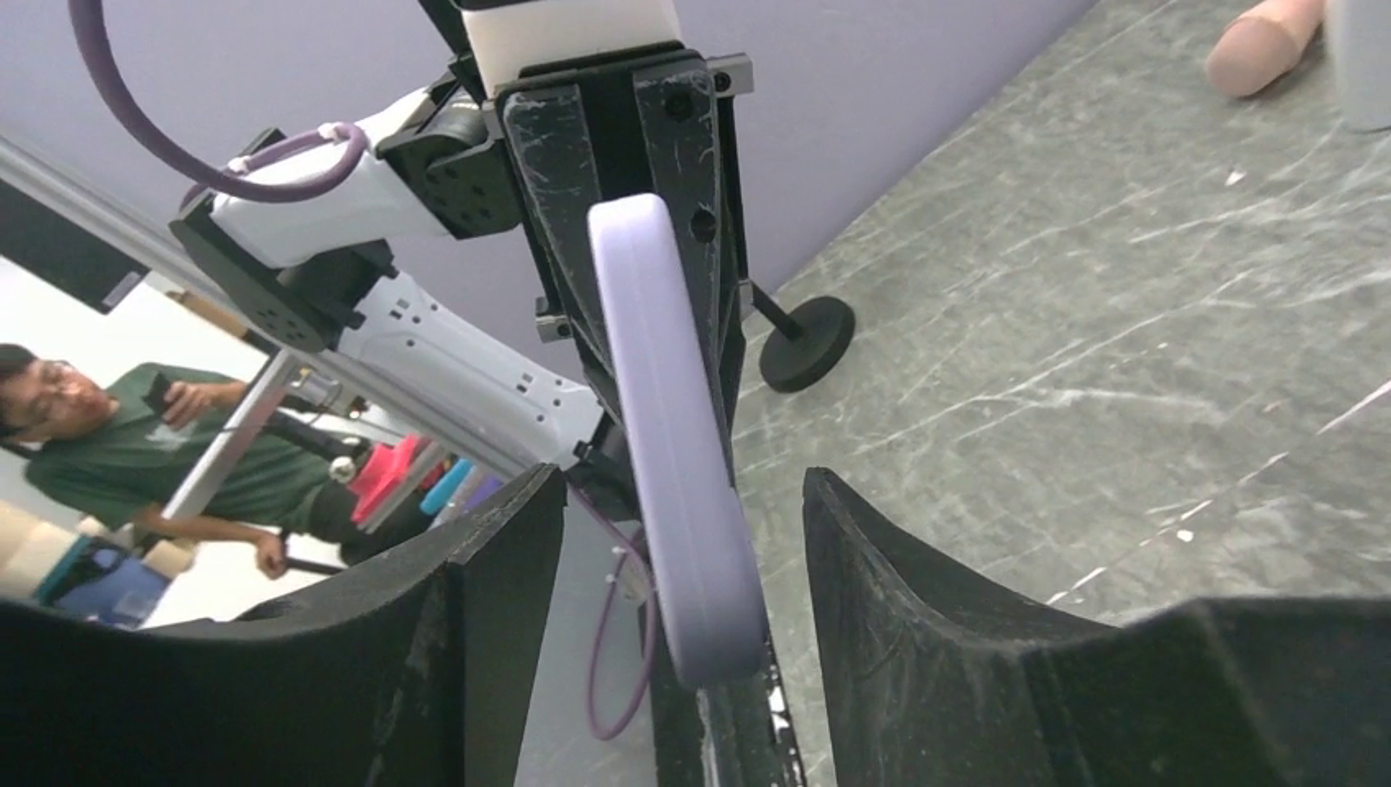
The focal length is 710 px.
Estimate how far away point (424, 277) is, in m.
0.803
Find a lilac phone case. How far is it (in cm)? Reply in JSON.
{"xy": [688, 499], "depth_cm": 9.2}
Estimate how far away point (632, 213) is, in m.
0.105
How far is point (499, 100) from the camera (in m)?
0.197
